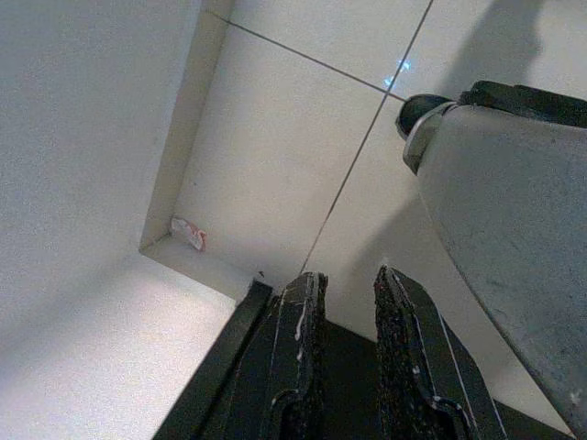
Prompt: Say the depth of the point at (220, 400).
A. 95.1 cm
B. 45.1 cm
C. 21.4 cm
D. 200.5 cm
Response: B

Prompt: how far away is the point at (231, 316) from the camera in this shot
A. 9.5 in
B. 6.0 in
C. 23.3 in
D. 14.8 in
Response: C

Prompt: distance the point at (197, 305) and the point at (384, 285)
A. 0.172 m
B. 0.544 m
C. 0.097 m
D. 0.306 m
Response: B

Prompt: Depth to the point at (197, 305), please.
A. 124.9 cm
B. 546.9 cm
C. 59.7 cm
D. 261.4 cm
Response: C

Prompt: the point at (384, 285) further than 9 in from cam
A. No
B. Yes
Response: A

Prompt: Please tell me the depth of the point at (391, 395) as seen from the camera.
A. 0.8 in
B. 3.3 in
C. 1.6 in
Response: B

